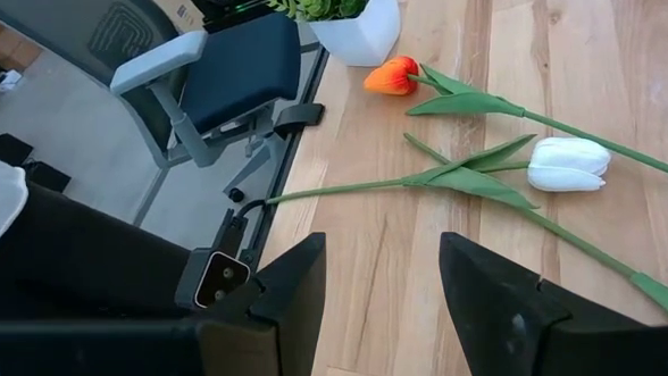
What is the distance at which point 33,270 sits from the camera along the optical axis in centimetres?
58.3

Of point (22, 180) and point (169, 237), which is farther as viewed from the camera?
point (169, 237)

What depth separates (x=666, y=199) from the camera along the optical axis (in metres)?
0.206

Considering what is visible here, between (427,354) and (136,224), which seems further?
(136,224)

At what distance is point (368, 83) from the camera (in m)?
0.348

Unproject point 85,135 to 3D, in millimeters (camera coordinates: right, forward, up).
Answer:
(-1879, 2818, 397)

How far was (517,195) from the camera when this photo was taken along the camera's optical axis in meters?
0.234

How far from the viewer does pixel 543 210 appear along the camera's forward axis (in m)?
0.235

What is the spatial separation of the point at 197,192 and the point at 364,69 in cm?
156.9

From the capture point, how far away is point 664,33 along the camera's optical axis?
0.256 m

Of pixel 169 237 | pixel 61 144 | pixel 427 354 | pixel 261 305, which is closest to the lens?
pixel 261 305

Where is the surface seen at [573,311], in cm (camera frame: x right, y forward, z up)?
(4.0, 5.9, -2.1)

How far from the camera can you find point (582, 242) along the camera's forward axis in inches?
8.42

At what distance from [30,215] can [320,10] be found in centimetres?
55.8

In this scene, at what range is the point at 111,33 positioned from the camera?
1094 mm

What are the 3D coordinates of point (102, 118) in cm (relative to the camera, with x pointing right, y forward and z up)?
(-176.7, 284.2, 53.2)

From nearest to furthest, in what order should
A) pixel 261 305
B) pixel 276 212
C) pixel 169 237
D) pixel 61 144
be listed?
pixel 261 305, pixel 276 212, pixel 169 237, pixel 61 144

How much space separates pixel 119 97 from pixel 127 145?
64.86 inches

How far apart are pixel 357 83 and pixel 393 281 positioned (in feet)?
0.719

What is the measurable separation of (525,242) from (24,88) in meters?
5.750

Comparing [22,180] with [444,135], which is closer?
[444,135]

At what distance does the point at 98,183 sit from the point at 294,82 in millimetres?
1869

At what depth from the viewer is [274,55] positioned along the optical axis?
1.082 m
